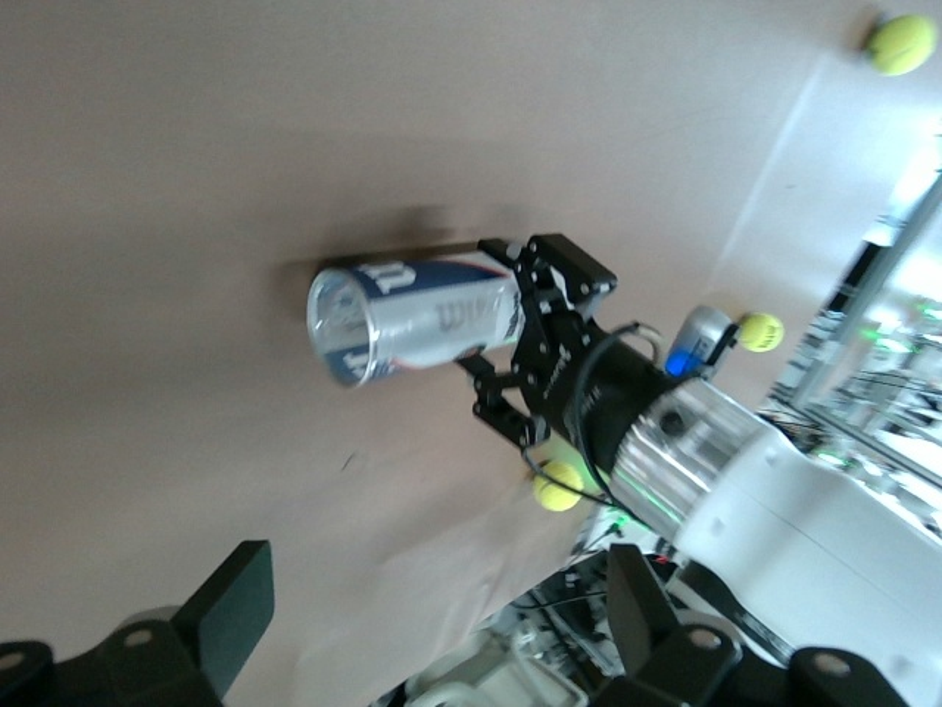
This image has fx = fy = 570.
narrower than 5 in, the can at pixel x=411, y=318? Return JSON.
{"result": true}
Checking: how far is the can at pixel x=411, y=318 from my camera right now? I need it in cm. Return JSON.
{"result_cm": 35}
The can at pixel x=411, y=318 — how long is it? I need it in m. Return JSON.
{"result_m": 0.15}
